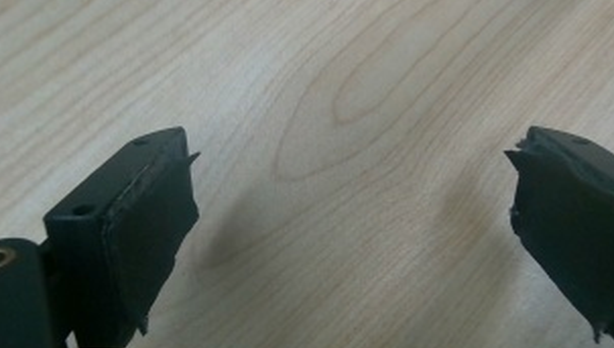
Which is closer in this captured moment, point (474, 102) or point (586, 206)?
point (586, 206)

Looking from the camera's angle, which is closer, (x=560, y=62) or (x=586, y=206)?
(x=586, y=206)

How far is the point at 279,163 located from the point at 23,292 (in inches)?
2.63

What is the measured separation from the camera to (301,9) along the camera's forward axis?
0.130m

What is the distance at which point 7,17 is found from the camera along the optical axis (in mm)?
138

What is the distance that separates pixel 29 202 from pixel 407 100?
0.105 metres

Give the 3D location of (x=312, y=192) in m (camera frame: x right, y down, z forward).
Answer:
(0.002, 0.005, 0.115)

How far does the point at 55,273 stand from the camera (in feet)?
0.228

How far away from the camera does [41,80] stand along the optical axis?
0.130 metres

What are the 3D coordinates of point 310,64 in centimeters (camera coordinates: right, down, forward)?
(0.1, -3.1, 12.5)

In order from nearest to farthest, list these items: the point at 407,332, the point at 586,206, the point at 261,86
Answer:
1. the point at 586,206
2. the point at 407,332
3. the point at 261,86

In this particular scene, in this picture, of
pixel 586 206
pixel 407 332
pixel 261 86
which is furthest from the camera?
pixel 261 86

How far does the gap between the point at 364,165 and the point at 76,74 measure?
88 mm

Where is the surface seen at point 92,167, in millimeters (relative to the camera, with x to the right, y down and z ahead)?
(-58, -2, 122)

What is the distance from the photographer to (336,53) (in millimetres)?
125

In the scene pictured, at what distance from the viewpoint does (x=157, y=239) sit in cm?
8.2

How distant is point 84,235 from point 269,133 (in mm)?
61

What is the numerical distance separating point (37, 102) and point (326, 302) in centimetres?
9.9

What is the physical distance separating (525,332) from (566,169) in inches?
1.74

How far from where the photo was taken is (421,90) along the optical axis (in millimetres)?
120

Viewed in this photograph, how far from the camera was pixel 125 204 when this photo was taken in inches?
2.84

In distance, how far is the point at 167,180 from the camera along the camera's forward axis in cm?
8.7

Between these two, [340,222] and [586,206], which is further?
[340,222]
